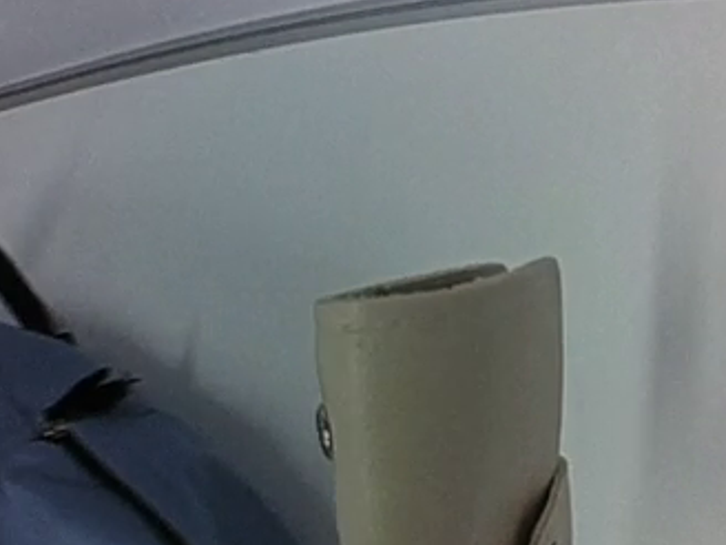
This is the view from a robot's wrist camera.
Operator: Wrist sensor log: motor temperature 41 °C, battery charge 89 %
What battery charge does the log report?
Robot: The log reports a battery charge of 89 %.
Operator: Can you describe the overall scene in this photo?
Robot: A beige, folded, leather-like item with a small round metal fitting on its side stands out against a plain pale surface. Dark blue material with black strap-like pieces sits in the lower left corner. A grey curved edge or trim runs across the top.
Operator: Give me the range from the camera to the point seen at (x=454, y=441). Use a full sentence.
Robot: The range from the camera to the point seen at (x=454, y=441) is 4.0 inches.
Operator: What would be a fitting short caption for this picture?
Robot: Beige folded item against a pale background
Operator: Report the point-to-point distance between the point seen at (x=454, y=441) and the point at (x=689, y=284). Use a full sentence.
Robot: The point seen at (x=454, y=441) and the point at (x=689, y=284) are 11.2 inches apart.
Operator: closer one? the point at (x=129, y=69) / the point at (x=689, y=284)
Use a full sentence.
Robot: Of the point at (x=129, y=69) and the point at (x=689, y=284), the lower depth value goes to the point at (x=689, y=284).
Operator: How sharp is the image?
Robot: Rather soft and grainy
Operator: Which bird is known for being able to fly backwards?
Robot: The hummingbird is known for being able to fly backwards.
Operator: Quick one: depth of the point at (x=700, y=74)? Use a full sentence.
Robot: The point at (x=700, y=74) lies at roughly 15.5 inches from the camera.
